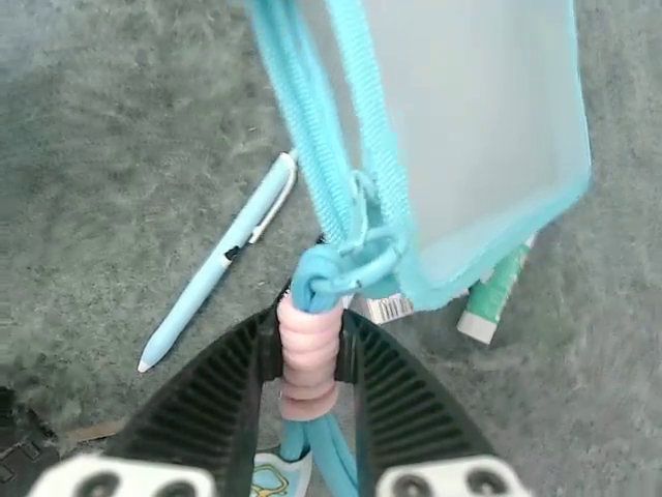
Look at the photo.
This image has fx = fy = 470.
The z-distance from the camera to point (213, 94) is 9.9 inches.
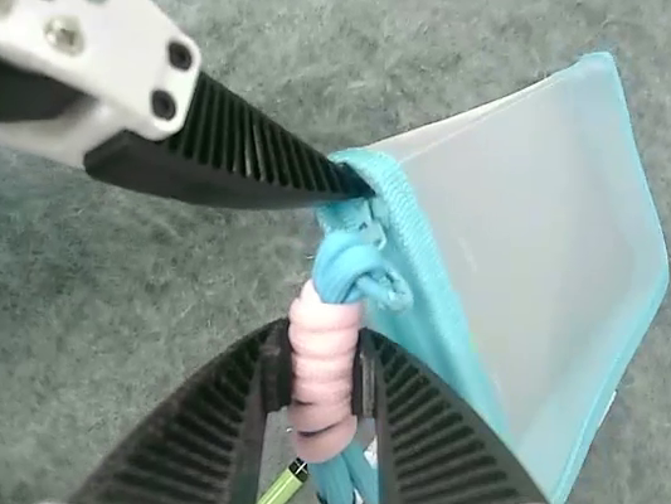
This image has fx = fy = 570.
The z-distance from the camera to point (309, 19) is 11.9 inches.
